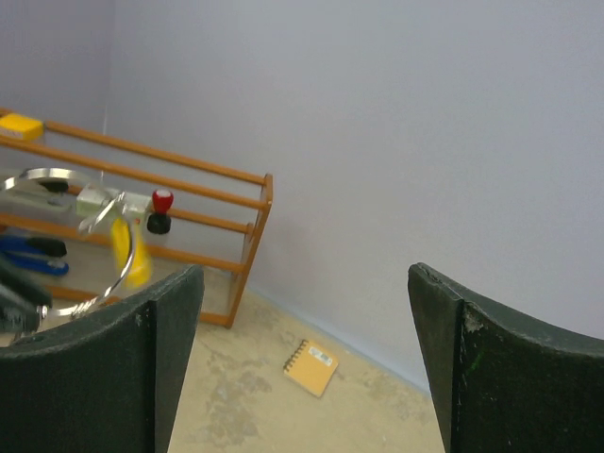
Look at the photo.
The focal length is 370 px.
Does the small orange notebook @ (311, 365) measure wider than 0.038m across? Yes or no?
yes
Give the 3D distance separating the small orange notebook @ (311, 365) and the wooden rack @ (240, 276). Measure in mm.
226mm
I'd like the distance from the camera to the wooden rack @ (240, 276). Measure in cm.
68.4cm
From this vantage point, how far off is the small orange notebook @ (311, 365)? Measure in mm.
721mm
